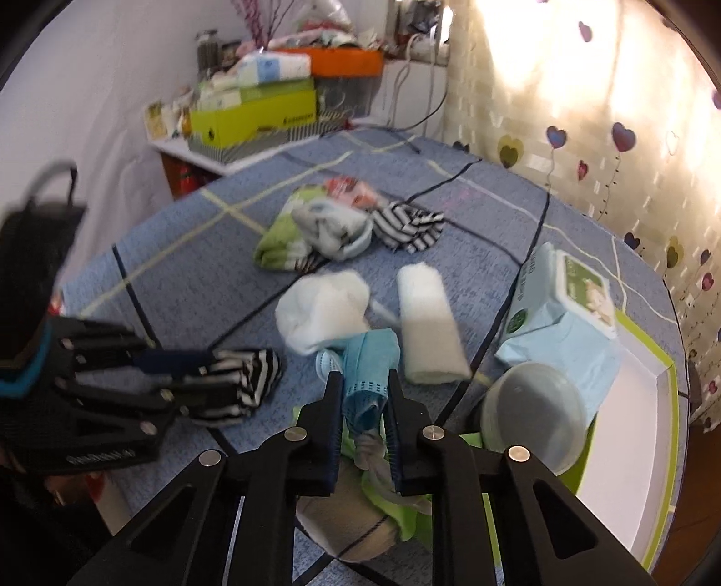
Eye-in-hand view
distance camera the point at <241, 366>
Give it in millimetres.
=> 159 mm
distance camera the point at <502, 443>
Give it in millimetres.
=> 110 mm
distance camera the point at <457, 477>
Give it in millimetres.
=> 55 mm
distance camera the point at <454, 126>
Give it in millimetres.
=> 515 mm
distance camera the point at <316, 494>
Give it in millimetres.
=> 62 mm
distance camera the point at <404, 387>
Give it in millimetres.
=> 186 mm
